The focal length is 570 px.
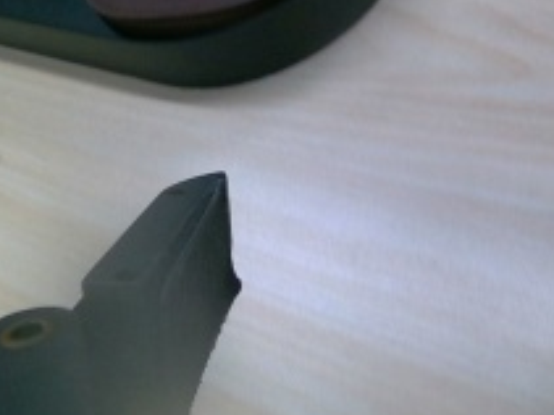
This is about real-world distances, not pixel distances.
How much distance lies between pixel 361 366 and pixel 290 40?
11.8 centimetres

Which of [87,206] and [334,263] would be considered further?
[87,206]

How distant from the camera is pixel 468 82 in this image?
7.50 inches

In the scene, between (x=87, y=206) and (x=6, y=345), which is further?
(x=87, y=206)

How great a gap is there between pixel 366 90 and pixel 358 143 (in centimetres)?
2.2

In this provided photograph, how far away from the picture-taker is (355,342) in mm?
170

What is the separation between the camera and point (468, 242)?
169mm

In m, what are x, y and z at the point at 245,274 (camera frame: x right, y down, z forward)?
(-0.010, 0.022, 0.194)

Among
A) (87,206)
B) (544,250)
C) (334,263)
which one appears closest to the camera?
(544,250)

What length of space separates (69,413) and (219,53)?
0.172 metres

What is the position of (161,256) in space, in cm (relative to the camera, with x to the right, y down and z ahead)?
(-1.5, 0.6, 7.9)

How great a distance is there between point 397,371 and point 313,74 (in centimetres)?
11.4

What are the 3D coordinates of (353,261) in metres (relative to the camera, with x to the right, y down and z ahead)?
(0.025, 0.017, 0.180)

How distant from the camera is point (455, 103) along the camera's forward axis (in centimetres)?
18.9

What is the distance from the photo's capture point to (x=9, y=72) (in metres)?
0.285

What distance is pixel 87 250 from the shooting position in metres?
0.223

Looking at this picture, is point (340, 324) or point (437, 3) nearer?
point (340, 324)

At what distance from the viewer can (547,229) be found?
0.161 meters

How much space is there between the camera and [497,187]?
17.2 cm

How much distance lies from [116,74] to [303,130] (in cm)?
9.8

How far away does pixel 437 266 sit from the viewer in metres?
0.169

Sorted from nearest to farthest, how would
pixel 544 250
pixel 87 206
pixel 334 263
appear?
pixel 544 250, pixel 334 263, pixel 87 206

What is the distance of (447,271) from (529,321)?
0.027 meters
